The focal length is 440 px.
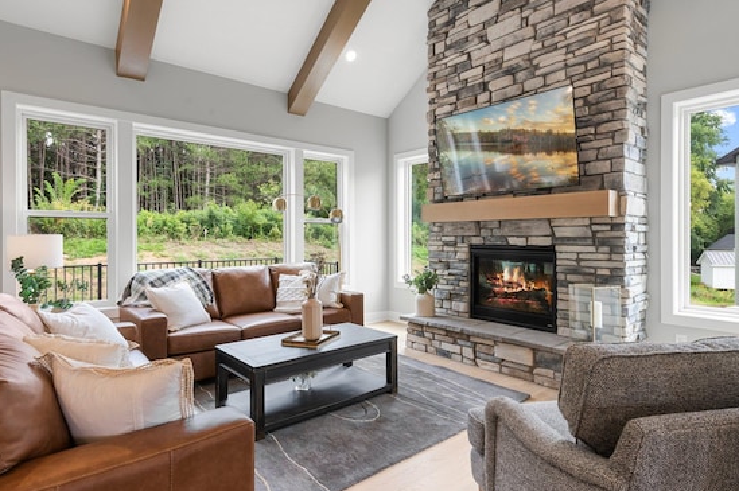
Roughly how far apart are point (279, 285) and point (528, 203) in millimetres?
2535

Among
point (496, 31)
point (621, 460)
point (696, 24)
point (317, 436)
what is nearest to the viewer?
point (621, 460)

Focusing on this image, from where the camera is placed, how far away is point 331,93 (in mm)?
5457

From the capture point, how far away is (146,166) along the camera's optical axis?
14.5 ft

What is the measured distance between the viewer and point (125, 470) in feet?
3.67

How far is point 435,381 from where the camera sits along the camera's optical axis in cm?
359

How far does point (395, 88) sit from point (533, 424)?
199 inches

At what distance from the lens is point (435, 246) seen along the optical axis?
4891 millimetres

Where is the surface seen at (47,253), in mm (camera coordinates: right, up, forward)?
(-2353, -56, 3245)

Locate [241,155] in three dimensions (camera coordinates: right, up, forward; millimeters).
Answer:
(-1470, 1043, 5053)

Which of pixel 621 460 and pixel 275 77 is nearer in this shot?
pixel 621 460

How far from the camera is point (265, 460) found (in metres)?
2.37

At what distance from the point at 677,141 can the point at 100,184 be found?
16.7 feet

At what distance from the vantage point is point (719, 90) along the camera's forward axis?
3221 mm

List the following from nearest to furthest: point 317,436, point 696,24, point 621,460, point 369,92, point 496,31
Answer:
point 621,460
point 317,436
point 696,24
point 496,31
point 369,92

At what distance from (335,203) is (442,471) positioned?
4063 millimetres

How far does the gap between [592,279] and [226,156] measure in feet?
12.8

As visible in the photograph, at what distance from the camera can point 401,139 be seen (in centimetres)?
600

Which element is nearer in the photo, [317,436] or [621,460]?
[621,460]

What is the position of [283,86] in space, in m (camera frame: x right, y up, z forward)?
(-1.00, 1.85, 5.08)

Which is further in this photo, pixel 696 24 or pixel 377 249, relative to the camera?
pixel 377 249

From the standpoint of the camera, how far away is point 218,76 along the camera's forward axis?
4.68 m

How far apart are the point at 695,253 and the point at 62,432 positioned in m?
4.22
